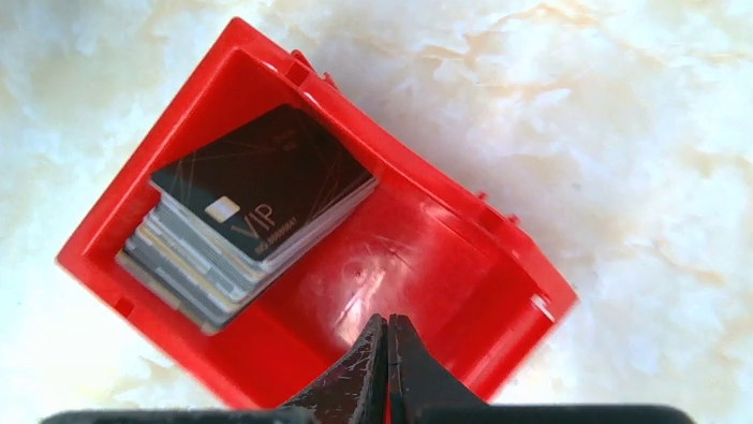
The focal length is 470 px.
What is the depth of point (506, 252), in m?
0.168
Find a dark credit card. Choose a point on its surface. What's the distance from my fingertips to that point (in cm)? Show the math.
Where the fingertips would meet: at (391, 322), depth: about 14.9 cm
Dark credit card: at (262, 179), depth: about 19.4 cm
Forward = object depth - fingertip depth = 19.4 - 14.9 = 4.5 cm
Right of the fingertips: about -5.5 cm
Down from the fingertips: about -5.3 cm
Total distance = sqrt(forward^2 + right^2 + down^2) = sqrt(4.5^2 + (-5.5)^2 + (-5.3)^2) = 8.9 cm
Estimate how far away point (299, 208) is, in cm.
19.6
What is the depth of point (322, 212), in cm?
20.1
